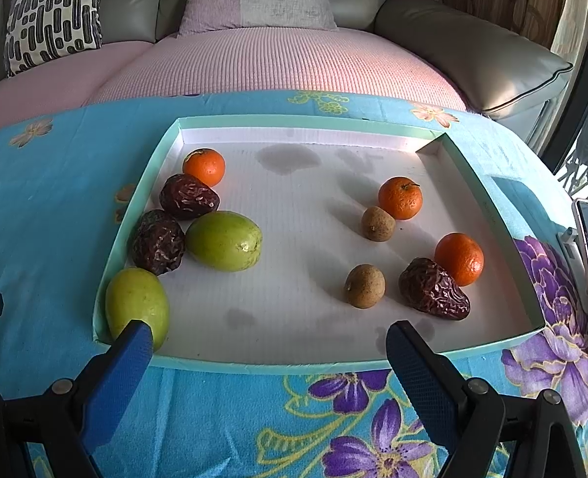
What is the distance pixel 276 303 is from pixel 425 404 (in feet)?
0.40

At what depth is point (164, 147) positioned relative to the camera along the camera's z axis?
0.25m

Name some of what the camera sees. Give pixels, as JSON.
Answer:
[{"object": "shallow teal-rimmed white tray", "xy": [294, 364]}]

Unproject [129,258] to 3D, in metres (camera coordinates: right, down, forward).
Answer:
(-0.112, 0.014, 0.183)

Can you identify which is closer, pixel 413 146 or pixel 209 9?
pixel 413 146

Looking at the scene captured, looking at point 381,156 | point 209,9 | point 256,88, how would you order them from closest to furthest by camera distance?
point 381,156
point 256,88
point 209,9

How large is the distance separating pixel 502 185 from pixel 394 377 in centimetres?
26.4

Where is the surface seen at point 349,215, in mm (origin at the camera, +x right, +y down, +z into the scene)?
(45, -19, 238)

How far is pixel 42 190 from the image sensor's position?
0.24m

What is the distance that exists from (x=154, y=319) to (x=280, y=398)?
8.1cm

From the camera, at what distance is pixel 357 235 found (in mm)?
226

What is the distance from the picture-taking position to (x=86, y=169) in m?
0.26

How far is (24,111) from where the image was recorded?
0.38 m

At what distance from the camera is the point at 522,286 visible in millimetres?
183

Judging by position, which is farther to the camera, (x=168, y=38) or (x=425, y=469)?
(x=168, y=38)

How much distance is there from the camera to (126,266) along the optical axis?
17.9 centimetres

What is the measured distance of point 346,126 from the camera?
289mm

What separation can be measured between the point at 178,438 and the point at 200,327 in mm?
70
